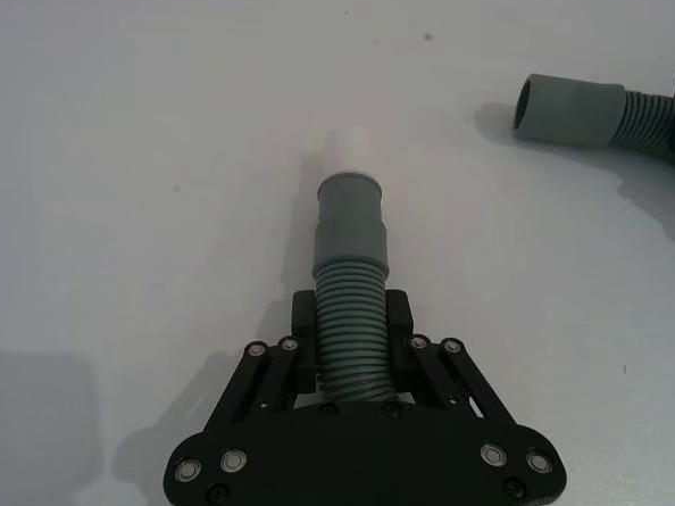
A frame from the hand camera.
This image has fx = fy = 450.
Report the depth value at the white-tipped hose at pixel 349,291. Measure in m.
0.14 meters.

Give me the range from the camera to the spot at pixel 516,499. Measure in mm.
78 millimeters.

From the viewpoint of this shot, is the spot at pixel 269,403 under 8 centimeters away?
No.

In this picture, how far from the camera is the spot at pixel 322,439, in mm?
89 millimeters.

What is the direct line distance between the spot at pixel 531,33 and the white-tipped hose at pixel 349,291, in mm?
207 millimeters.

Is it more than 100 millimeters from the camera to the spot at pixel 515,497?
No.

